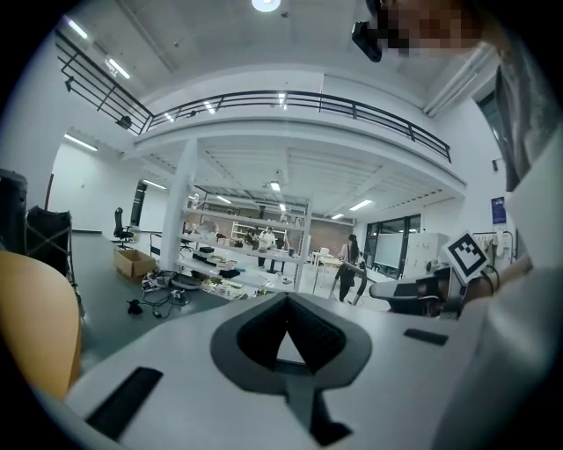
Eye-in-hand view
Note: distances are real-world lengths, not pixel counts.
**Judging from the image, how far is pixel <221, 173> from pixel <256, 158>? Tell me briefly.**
130 cm

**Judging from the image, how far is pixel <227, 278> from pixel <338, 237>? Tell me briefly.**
558 cm

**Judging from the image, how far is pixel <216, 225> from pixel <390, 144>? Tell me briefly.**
309 cm

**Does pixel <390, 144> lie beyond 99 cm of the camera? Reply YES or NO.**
YES

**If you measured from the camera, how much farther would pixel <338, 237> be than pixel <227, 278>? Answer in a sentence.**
That's about 446 cm.

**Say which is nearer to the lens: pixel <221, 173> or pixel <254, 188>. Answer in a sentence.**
Pixel <254, 188> is the nearer one.

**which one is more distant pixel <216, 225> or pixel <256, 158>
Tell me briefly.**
Probably pixel <256, 158>.

